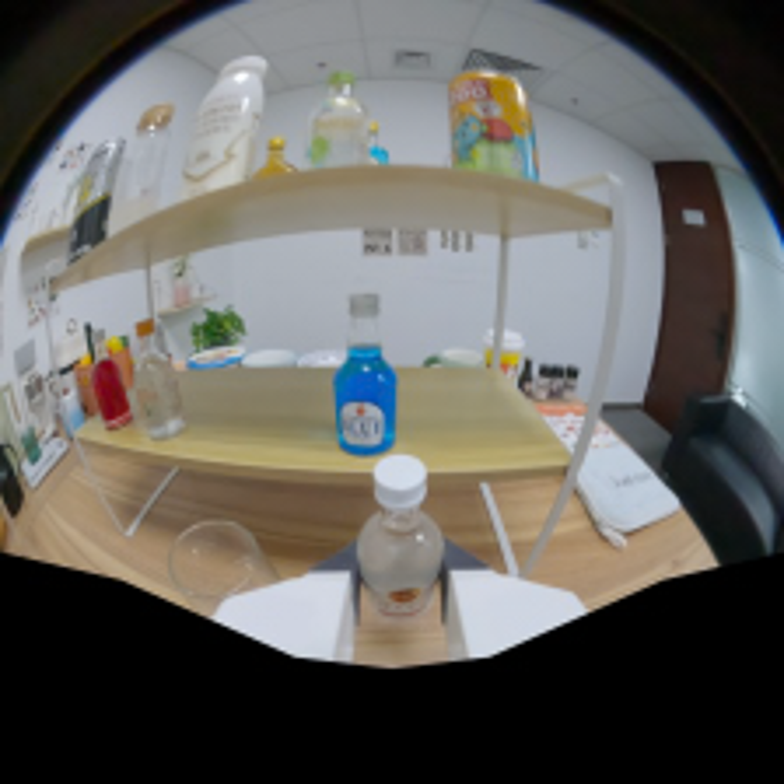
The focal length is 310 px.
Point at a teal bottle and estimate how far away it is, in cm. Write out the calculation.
Pixel: (365, 386)
Edge pixels: (364, 295), (364, 453)
Apparent span = 453 - 295 = 158 px
Physical span ≈ 9.6 cm
Depth = focal length · physical span / apparent span = 310 · 9.6 / 158 = 18.8 cm
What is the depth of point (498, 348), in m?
0.35
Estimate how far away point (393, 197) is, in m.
0.15
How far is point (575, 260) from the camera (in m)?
1.76
